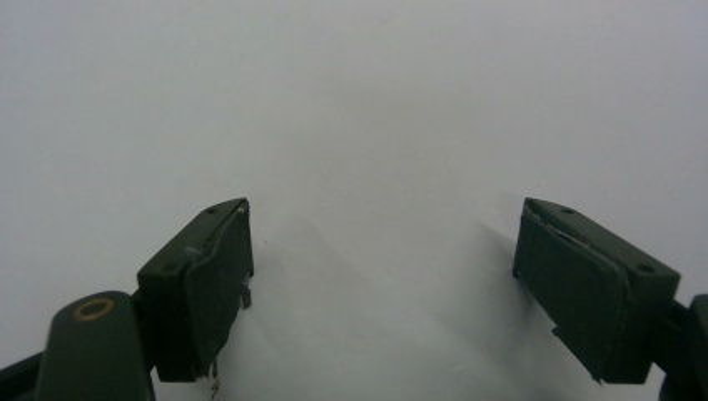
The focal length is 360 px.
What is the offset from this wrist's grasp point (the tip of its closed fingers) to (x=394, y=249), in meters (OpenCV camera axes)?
(0.005, 0.010, 0.010)

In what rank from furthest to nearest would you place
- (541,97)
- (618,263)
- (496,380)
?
(541,97) > (496,380) > (618,263)

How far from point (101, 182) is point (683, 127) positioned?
23.2cm

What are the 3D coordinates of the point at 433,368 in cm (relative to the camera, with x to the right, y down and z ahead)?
(2.3, 4.9, 10.5)

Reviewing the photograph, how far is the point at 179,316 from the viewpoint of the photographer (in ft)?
0.21

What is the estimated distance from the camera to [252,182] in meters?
0.14

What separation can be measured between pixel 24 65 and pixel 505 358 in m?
0.22

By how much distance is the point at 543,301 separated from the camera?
0.09 meters

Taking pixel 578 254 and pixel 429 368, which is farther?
pixel 429 368

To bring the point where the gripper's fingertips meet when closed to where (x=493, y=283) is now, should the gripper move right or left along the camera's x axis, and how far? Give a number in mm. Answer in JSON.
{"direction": "right", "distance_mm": 37}

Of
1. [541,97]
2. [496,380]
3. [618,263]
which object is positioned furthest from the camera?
[541,97]

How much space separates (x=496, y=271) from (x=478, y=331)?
0.070 ft

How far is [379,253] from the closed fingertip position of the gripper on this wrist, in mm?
15

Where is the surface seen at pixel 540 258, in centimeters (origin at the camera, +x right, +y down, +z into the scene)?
(4.6, 1.4, 8.8)

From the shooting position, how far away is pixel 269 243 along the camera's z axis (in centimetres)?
11.4

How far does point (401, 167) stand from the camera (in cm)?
13.7

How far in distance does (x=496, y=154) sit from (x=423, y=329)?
0.239 ft

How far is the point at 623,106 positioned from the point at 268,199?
154mm

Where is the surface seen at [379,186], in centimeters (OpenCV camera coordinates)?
(1.0, -0.5, 13.3)

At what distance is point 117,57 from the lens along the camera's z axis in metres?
0.16

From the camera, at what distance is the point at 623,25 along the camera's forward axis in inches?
7.08

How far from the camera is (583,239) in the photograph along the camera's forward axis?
75mm

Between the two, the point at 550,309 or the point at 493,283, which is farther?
the point at 493,283

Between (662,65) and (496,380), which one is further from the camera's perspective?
(662,65)

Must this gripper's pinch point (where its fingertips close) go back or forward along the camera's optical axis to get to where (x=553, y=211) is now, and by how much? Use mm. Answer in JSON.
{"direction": "back", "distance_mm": 24}

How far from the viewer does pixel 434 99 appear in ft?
0.51

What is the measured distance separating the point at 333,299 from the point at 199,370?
0.05 meters
